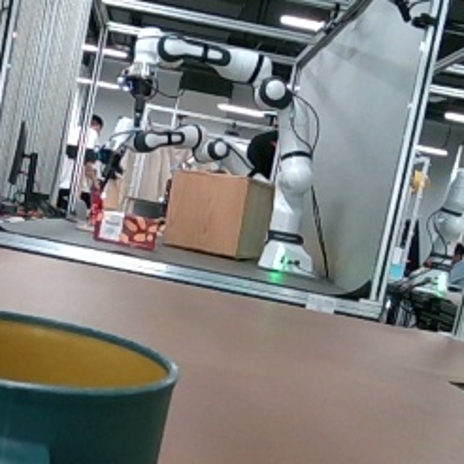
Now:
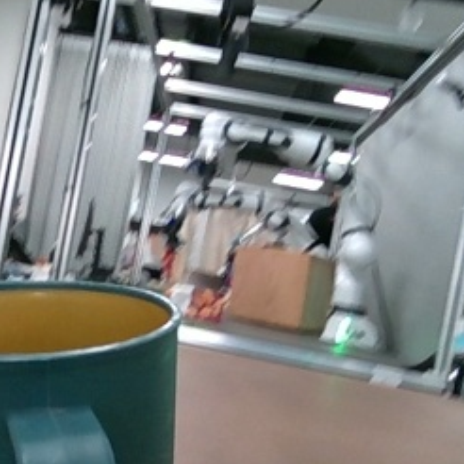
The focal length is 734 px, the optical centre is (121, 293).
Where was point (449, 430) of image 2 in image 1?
[380, 359]
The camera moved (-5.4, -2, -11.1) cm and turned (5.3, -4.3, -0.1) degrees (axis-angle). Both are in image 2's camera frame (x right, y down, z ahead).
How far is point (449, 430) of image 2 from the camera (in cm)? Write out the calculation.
In image 1: (380, 359)
Lens distortion: small
Without the rotation = (380, 359) rotated by (-5.3, 4.3, 0.1) degrees = (447, 432)
Parallax in x = 447 - 449 = -2 px, too small to triangulate
Estimated depth: about 102.0 cm
